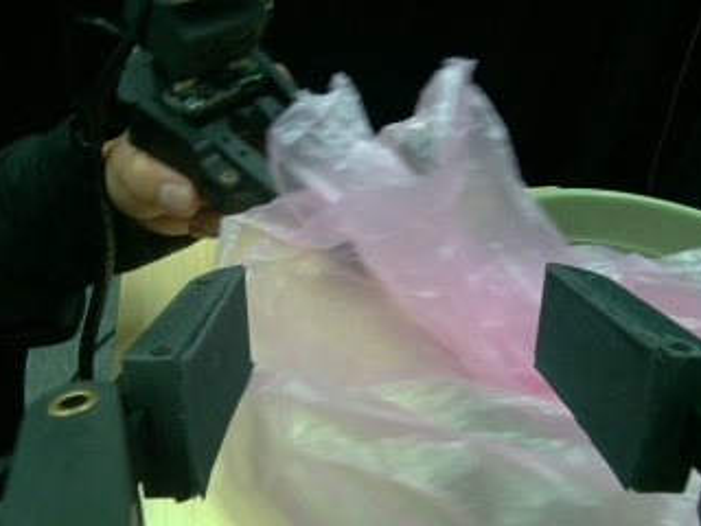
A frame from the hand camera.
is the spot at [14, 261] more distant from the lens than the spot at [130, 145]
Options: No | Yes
Yes
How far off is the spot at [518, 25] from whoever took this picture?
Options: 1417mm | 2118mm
1417mm
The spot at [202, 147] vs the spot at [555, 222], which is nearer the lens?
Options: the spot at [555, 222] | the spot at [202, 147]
the spot at [202, 147]
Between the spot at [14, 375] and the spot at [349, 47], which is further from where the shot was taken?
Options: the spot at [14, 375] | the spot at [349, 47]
the spot at [349, 47]
